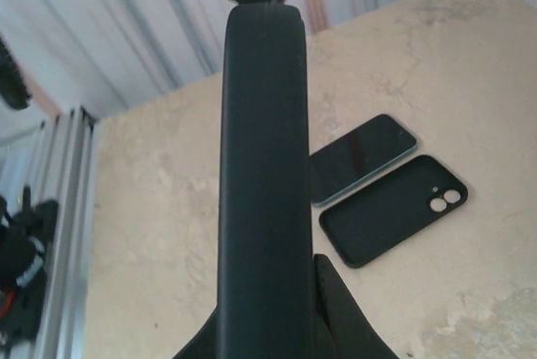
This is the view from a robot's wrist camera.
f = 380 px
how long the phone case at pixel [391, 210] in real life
15 centimetres
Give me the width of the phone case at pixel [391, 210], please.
7 centimetres
